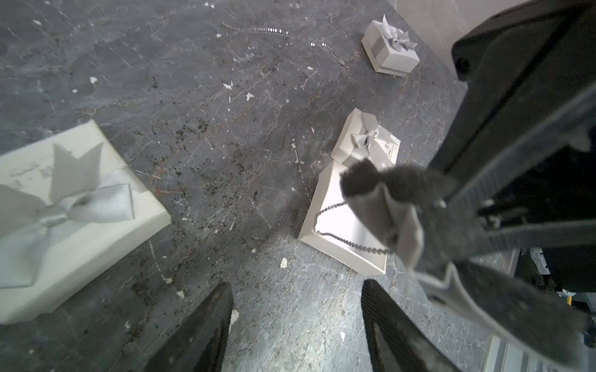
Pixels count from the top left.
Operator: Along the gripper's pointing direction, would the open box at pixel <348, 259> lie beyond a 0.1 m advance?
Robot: No
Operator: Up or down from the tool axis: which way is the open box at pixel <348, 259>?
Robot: Down
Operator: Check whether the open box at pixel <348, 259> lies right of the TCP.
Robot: Yes
